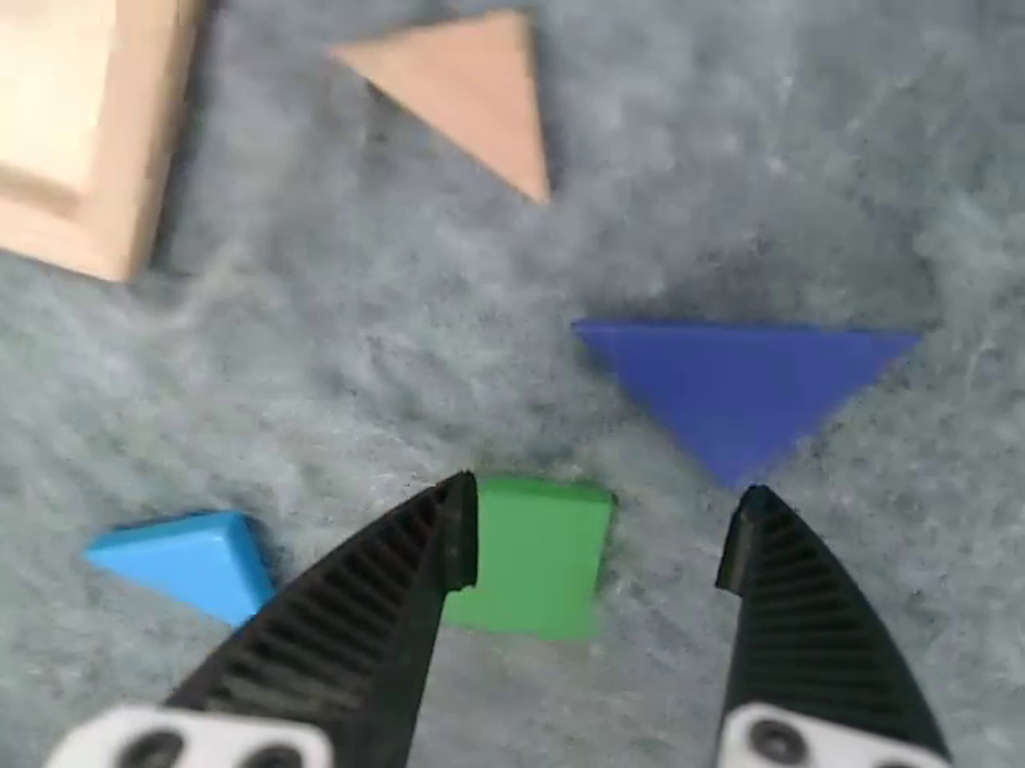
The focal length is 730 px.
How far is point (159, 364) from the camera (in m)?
0.153
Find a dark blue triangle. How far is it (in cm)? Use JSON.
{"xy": [739, 392], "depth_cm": 14.5}
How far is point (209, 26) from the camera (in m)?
0.132
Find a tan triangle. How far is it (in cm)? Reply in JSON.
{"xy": [460, 76], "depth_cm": 12.9}
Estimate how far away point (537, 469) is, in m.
0.161
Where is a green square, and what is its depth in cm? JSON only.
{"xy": [542, 528], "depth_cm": 15.7}
